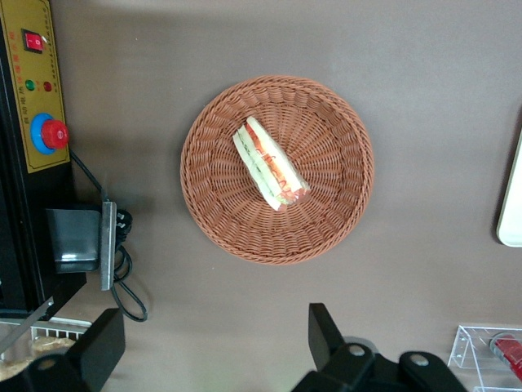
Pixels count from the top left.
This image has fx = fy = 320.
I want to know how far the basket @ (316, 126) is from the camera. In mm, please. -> 496 mm
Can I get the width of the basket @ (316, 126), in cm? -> 29.0 cm
